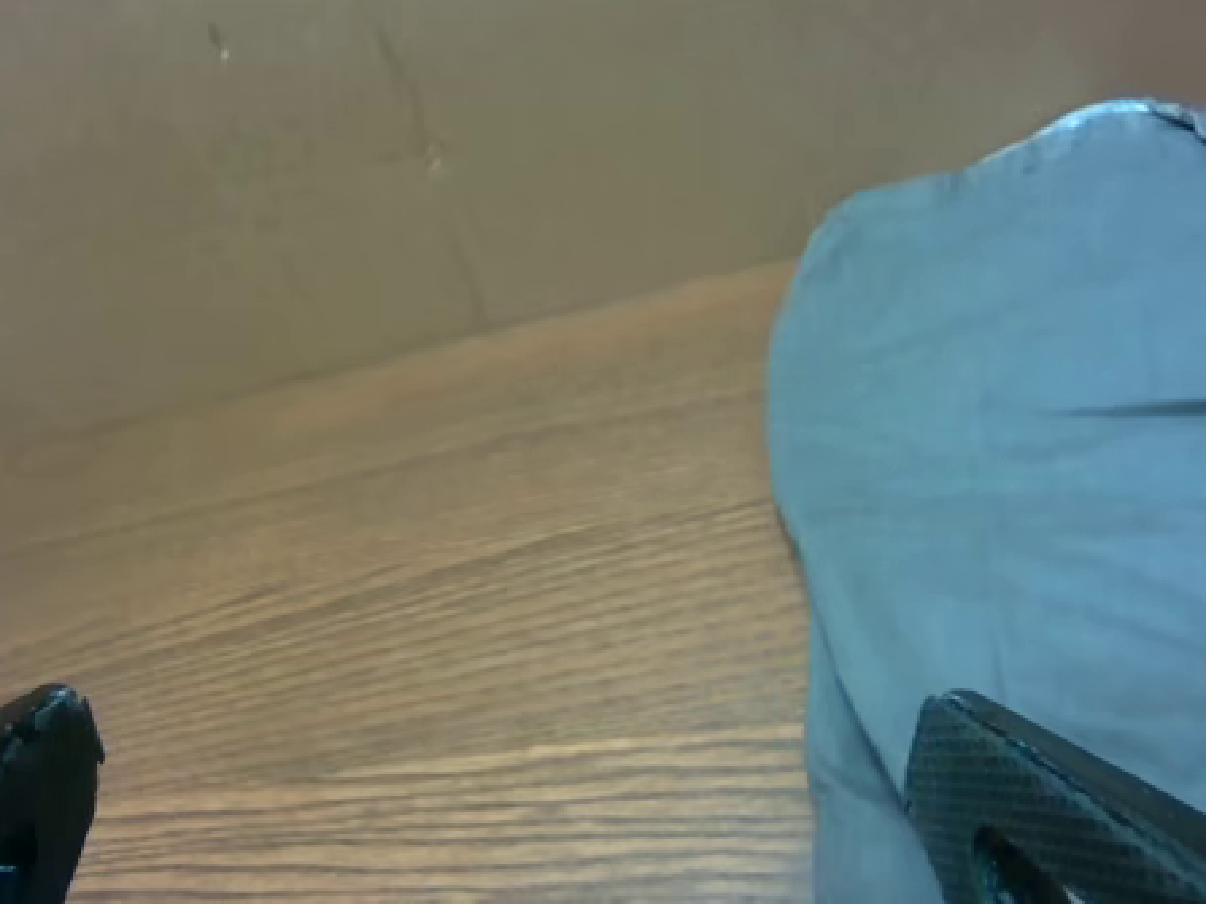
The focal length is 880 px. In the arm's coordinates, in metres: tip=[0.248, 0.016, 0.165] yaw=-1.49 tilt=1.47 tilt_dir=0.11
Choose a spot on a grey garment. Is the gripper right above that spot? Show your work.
Grey garment: at (1069, 362)
Going straight down, the gripper lands: below the image
Gap right in the image ~ 0.195 m
Gap up in the image ~ 0.250 m
Image right, in the arm's axes = (cos(yaw), sin(yaw)) = (cos(-1.49), sin(-1.49)) = (0.081, -0.997)
Image up, in the arm's axes = (-sin(yaw), cos(yaw)) = (0.997, 0.081)
Move = gap right * image right + gap up * image up = 0.195 * (0.081, -0.997) + 0.250 * (0.997, 0.081) = (0.265, -0.174) m
Target = tip + move = (0.248, 0.016) + (0.265, -0.174) = (0.513, -0.158) m
Length of the move = sqrt(0.265**2 + (-0.174)**2) = 0.317 m
Lined up (within 0.02 m)? 0.317 >= 0.02, so no
